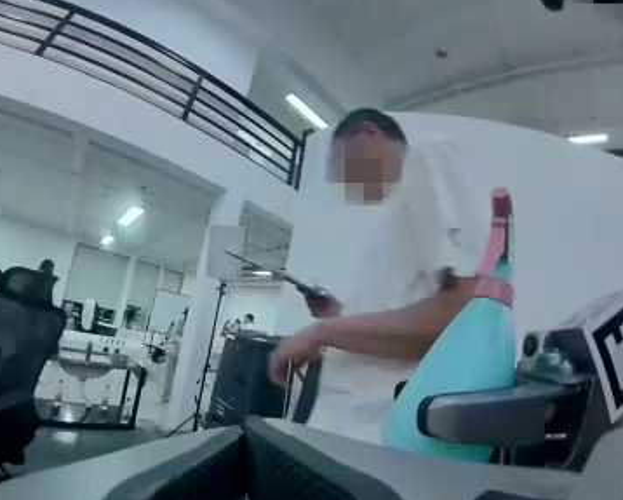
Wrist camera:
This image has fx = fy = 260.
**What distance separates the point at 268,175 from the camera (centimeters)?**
292.1 cm.

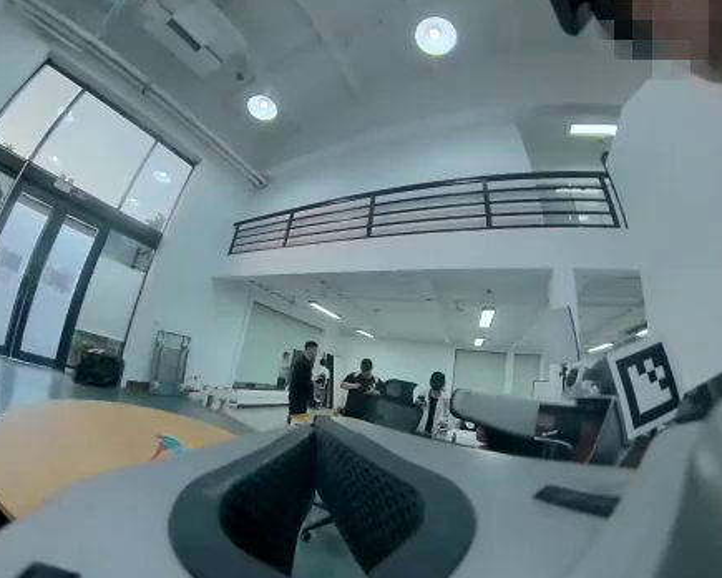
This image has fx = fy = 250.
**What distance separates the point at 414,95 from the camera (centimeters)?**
374.9 cm.

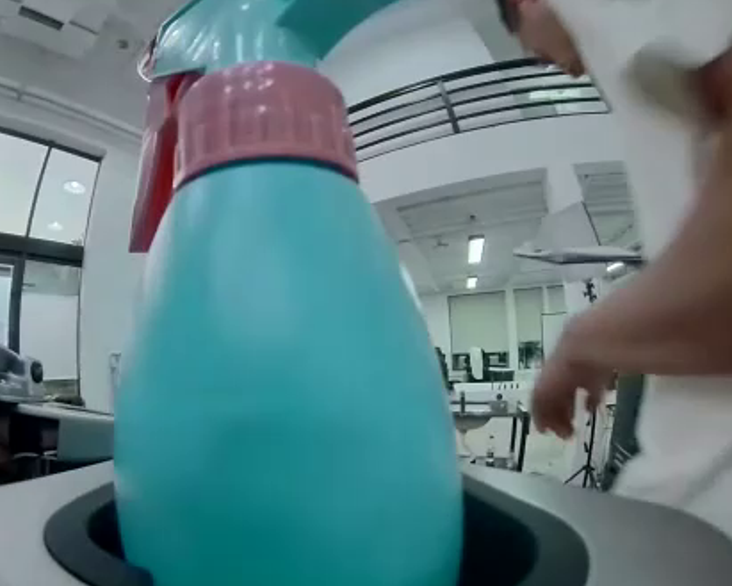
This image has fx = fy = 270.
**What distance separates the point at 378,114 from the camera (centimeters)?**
262.0 cm.

